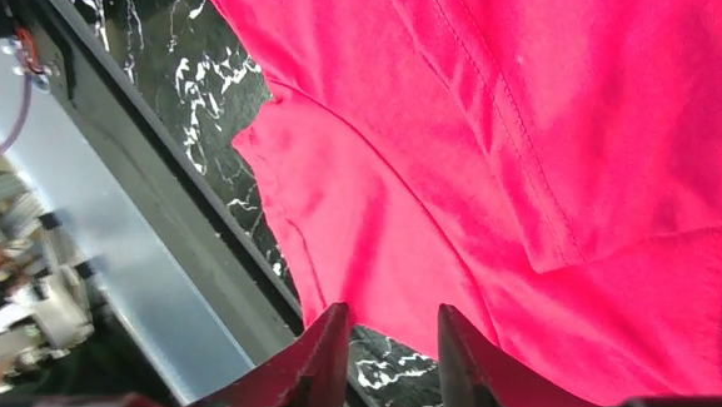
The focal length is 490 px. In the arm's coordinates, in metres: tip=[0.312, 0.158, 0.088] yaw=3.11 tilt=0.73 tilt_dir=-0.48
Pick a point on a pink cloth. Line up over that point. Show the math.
Pink cloth: pixel (533, 138)
Where the gripper would land: (510, 218)
Offset right in the image ≈ 0.004 m
Offset up in the image ≈ 0.034 m
Image right, in the arm's axes = (cos(yaw), sin(yaw)) = (cos(3.11), sin(3.11)) = (-1.000, 0.032)
Image up, in the arm's axes = (-sin(yaw), cos(yaw)) = (-0.032, -1.000)
Move = offset right × image right + offset up × image up = 0.004 × (-1.000, 0.032) + 0.034 × (-0.032, -1.000) = (-0.005, -0.034) m
Goal = tip + move = (0.312, 0.158) + (-0.005, -0.034) = (0.307, 0.124) m
Distance to move = √((-0.005)² + (-0.034)²) = 0.034 m
Already lined up (within 0.02 m)? 0.034 ≥ 0.02, so no
